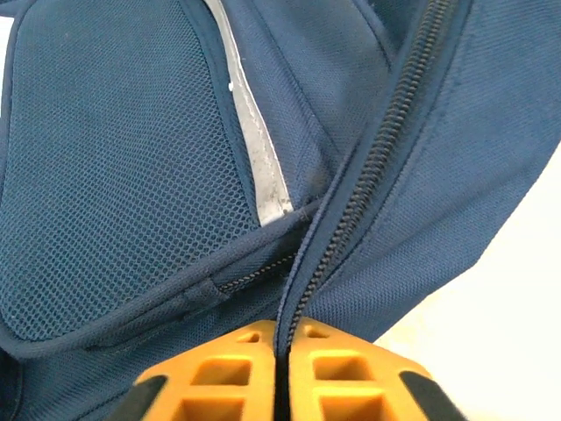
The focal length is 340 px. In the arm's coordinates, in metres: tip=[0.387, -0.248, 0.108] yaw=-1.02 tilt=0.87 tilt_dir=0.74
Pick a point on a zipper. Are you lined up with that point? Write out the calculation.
Zipper: pixel (431, 31)
Where the gripper would land if it went straight down: (279, 333)
Gap right in the image ~ 0.044 m
Gap up in the image ~ 0.067 m
Image right, in the arm's axes = (cos(yaw), sin(yaw)) = (cos(-1.02), sin(-1.02)) = (0.523, -0.852)
Image up, in the arm's axes = (-sin(yaw), cos(yaw)) = (0.852, 0.523)
Move = gap right * image right + gap up * image up = 0.044 * (0.523, -0.852) + 0.067 * (0.852, 0.523) = (0.080, -0.002) m
Target = tip + move = (0.387, -0.248) + (0.080, -0.002) = (0.467, -0.250) m
Distance to move = sqrt(0.080**2 + (-0.002)**2) = 0.080 m
Lined up (within 0.02 m)? 0.080 >= 0.02, so no
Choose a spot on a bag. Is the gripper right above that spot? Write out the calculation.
Bag: pixel (221, 166)
Where the gripper would land if it went straight down: (279, 333)
Gap right in the image ~ -0.021 m
Gap up in the image ~ 0.054 m
Image right, in the arm's axes = (cos(yaw), sin(yaw)) = (cos(-1.02), sin(-1.02)) = (0.523, -0.852)
Image up, in the arm's axes = (-sin(yaw), cos(yaw)) = (0.852, 0.523)
Move = gap right * image right + gap up * image up = -0.021 * (0.523, -0.852) + 0.054 * (0.852, 0.523) = (0.035, 0.046) m
Target = tip + move = (0.387, -0.248) + (0.035, 0.046) = (0.422, -0.202) m
Distance to move = sqrt(0.035**2 + 0.046**2) = 0.058 m
Lined up (within 0.02 m)? 0.058 >= 0.02, so no
